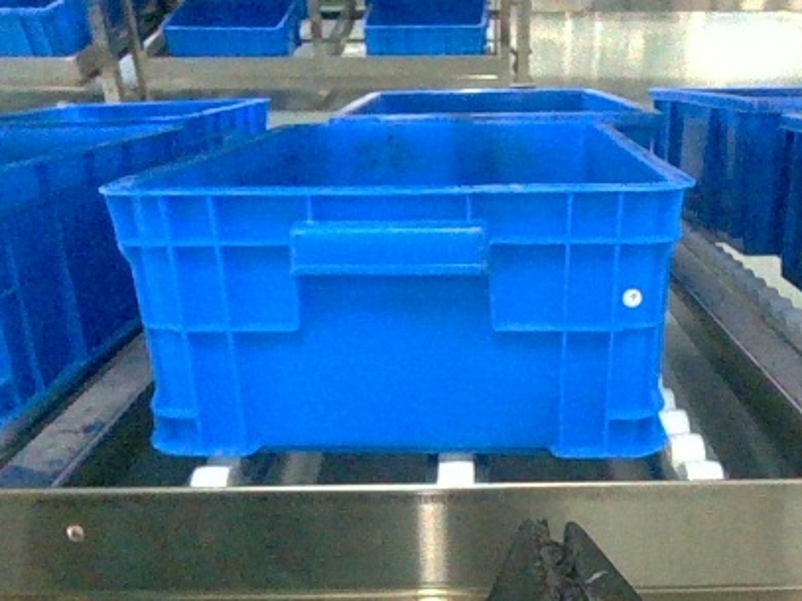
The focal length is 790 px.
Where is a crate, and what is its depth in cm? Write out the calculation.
Location: (397, 280)
Edges: (132, 272), (668, 275)
Span in pixels = sqrt((668 - 132)**2 + (275 - 272)**2) = 536 px
Physical span ~ 29.1 cm
Depth = focal length * physical span / span in pixels = 790 * 29.1 / 536 = 42.9 cm
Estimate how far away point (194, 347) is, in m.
0.442
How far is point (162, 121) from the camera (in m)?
0.838
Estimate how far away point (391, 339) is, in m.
0.436
